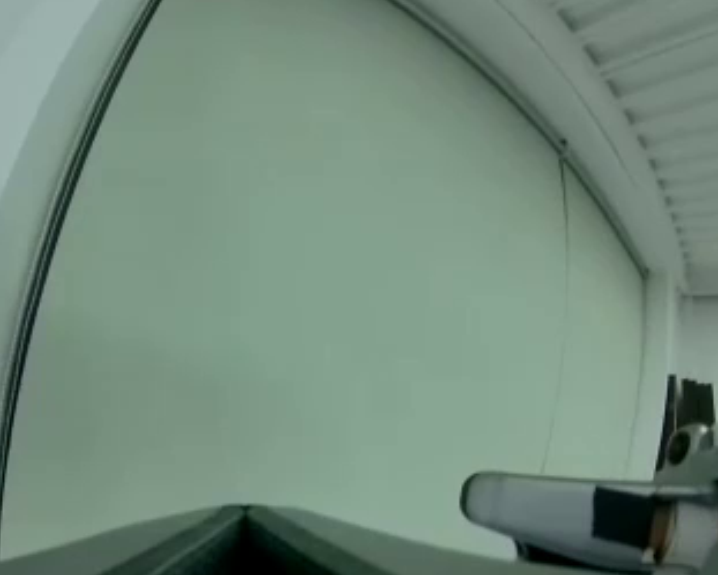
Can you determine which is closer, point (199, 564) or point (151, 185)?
point (199, 564)

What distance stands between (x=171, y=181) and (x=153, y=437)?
0.446 meters

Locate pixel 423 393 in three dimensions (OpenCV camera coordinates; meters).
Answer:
(0.162, 0.249, 0.838)

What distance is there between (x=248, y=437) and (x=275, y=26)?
0.910m

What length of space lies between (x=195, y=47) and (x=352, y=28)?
47.0cm

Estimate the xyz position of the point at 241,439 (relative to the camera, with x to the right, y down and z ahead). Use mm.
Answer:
(-197, 269, 550)

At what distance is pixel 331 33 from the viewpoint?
836 mm

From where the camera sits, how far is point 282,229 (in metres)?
0.659

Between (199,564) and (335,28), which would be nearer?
(199,564)

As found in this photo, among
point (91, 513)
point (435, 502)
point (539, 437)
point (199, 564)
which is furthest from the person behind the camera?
point (539, 437)

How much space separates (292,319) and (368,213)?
308 mm

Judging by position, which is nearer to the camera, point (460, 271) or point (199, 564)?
point (199, 564)

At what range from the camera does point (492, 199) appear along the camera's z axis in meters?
1.131

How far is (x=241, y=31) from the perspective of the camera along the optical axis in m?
0.674

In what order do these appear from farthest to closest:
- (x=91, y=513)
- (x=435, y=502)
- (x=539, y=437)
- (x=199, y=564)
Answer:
1. (x=539, y=437)
2. (x=435, y=502)
3. (x=91, y=513)
4. (x=199, y=564)

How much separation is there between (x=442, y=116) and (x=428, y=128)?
97mm

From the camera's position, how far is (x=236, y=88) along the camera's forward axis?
64.6 cm

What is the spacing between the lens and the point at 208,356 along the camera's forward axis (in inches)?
21.12

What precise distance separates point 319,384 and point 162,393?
11.86 inches

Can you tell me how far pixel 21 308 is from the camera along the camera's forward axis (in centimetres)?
36.0

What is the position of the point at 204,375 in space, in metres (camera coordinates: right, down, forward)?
(-0.253, 0.145, 0.526)

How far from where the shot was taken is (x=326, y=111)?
776mm

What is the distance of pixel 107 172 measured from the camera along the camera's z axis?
474 millimetres
